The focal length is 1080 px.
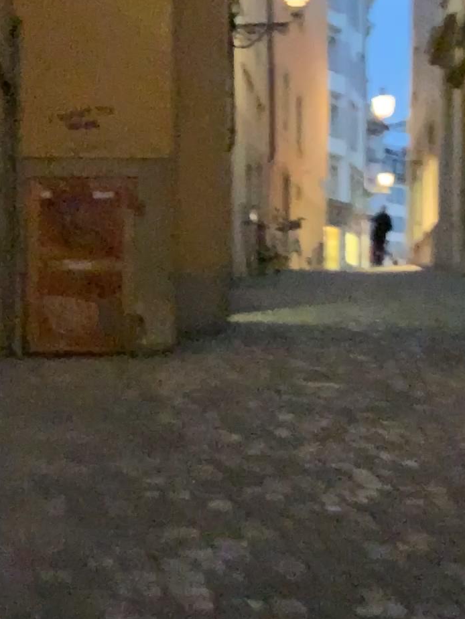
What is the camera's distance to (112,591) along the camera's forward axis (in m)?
2.45

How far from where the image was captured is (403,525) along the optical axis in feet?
9.97

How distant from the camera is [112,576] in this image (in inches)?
101

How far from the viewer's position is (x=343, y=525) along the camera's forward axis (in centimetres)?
302

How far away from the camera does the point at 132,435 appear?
4.39 metres

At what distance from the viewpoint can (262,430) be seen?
454 cm

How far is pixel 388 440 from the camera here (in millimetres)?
4336
